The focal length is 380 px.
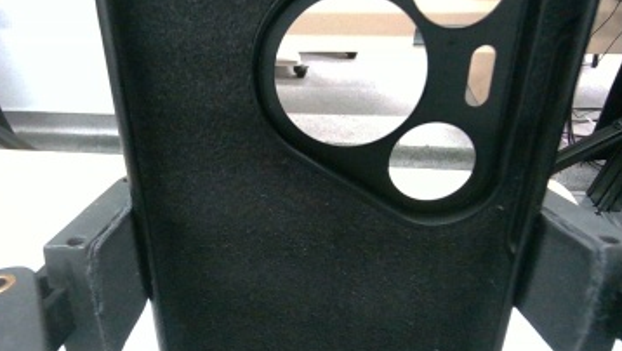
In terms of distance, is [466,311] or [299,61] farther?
[299,61]

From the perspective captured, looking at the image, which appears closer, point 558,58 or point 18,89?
point 558,58

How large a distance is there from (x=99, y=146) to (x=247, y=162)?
160.0cm

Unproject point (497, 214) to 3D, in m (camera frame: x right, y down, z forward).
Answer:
(0.036, 0.007, 0.075)

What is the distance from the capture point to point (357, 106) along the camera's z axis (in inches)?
63.61

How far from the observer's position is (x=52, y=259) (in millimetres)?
59

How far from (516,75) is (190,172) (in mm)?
60

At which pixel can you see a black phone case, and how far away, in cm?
[310, 242], 7.6 cm

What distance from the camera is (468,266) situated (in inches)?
3.11

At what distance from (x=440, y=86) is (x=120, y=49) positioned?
0.055 m

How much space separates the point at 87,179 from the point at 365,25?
41.85 inches

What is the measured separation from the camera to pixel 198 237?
7.5cm

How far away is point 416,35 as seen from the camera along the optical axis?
121.1cm

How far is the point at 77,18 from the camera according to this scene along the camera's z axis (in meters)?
1.211

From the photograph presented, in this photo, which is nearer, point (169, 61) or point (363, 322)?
point (169, 61)

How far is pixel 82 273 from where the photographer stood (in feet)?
0.197

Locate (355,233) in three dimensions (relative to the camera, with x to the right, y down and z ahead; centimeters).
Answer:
(0.9, 1.1, 7.5)

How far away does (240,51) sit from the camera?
0.062 m
